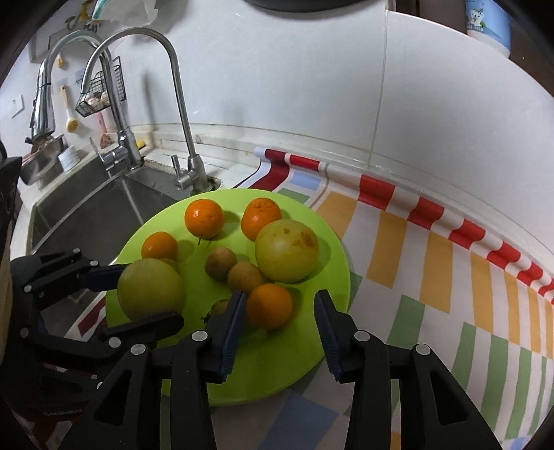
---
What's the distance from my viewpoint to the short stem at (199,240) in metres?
0.199 m.
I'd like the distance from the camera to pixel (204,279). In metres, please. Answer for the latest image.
0.177 m.
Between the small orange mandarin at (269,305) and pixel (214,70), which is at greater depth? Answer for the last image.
Pixel (214,70).
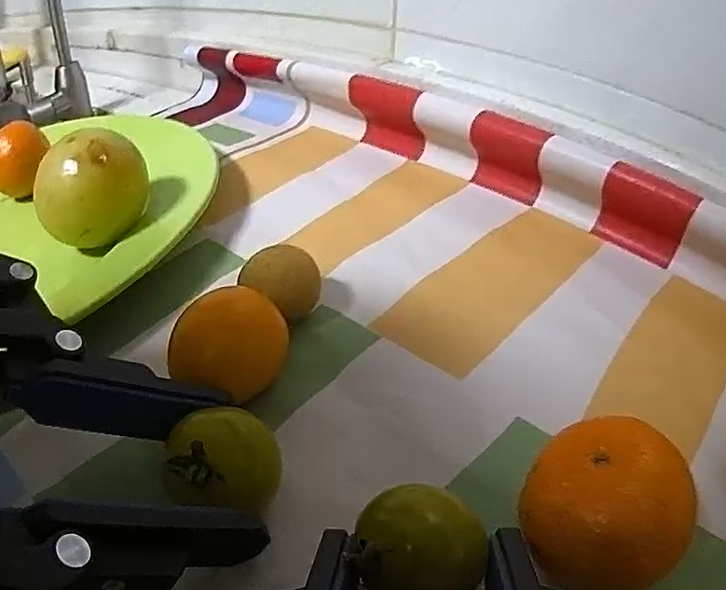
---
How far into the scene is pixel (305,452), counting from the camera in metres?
0.151 m.
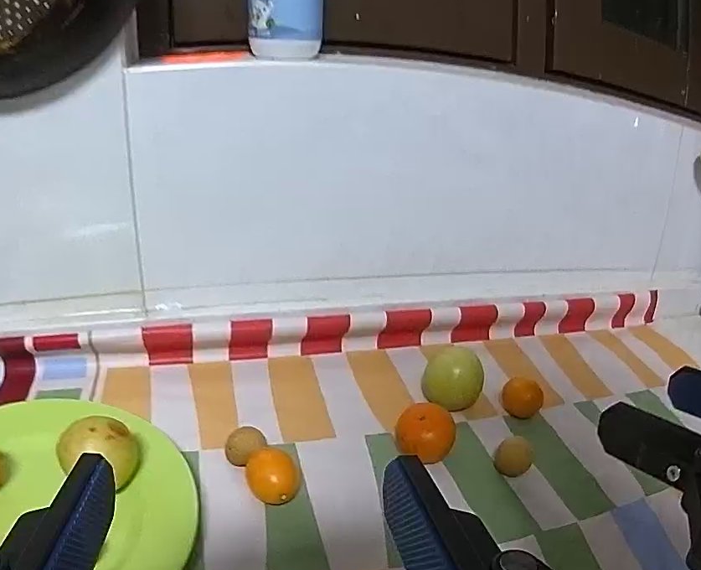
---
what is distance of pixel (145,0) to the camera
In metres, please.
0.366 m.
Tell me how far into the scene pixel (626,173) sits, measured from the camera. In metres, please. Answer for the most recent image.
0.500 m.
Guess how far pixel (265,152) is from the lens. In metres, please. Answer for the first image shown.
0.281 m.
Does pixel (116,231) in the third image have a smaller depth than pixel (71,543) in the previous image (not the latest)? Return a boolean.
False
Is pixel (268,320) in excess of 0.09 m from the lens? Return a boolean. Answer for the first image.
True
